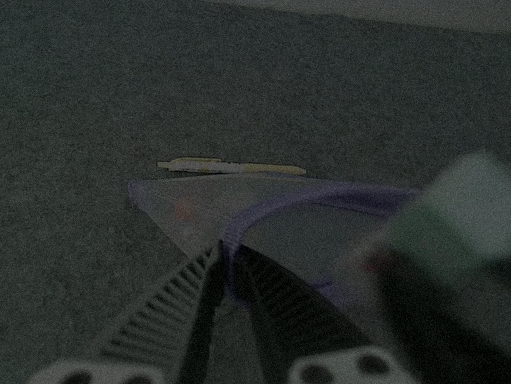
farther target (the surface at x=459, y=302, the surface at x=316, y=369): the surface at x=459, y=302
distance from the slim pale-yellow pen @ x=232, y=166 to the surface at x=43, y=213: 6.3 inches
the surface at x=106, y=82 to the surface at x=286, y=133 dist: 7.3 inches
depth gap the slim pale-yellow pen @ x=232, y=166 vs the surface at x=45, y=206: 2.0 inches
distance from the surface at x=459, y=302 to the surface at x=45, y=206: 15.0 inches
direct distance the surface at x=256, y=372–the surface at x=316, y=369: 8.8 inches
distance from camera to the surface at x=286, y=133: 15.1 inches
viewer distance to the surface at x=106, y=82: 13.9 inches
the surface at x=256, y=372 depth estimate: 10.8 inches
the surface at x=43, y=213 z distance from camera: 11.2 inches
